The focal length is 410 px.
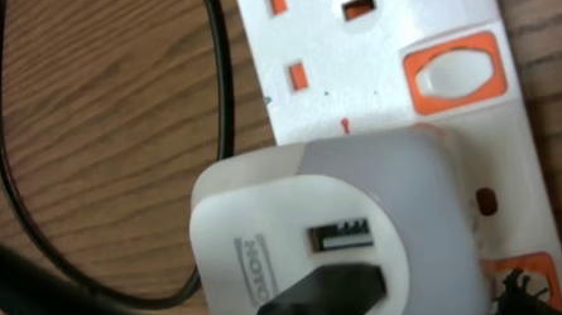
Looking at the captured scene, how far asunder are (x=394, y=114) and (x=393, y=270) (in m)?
0.044

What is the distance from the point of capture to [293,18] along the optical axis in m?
0.113

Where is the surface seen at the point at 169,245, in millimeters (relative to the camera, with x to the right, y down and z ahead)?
(-51, 40, 191)

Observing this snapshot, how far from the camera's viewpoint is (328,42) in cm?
10.9

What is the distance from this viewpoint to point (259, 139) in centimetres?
15.7

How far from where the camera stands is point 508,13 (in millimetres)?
108

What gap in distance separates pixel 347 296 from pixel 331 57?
0.215 ft

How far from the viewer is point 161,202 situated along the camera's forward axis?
7.47 inches

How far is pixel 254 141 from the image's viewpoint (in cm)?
15.8

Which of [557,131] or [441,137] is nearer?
[441,137]

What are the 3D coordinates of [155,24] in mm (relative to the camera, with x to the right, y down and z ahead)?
(-53, -56, 175)

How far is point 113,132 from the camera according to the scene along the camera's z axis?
0.200m

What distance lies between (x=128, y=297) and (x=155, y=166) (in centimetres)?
7.5

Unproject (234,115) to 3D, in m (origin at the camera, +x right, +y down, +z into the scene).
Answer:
(-0.018, -0.016, 0.161)

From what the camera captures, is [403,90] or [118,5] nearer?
[403,90]

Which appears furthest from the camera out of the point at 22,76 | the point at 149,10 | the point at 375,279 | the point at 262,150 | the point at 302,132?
the point at 22,76

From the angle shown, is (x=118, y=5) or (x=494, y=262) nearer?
(x=494, y=262)

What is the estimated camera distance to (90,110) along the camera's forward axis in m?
0.206

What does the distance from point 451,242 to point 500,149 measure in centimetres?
3.6

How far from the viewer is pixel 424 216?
72 mm

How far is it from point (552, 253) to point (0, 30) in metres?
0.279

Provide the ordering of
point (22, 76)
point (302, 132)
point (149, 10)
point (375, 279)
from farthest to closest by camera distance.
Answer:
point (22, 76), point (149, 10), point (302, 132), point (375, 279)
